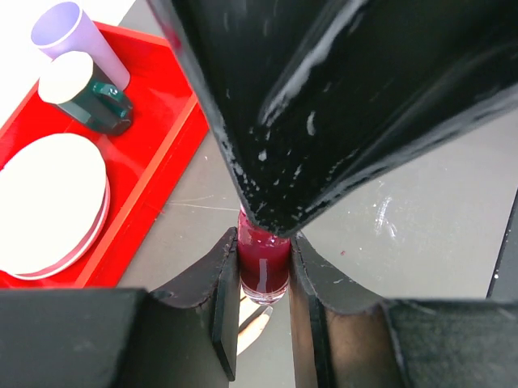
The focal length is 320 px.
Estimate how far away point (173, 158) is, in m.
0.414
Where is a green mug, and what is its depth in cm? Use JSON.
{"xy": [74, 85], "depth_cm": 40.9}
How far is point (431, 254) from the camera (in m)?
0.344
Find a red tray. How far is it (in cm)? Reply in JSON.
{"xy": [159, 103], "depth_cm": 51.3}
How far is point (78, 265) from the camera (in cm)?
44.1
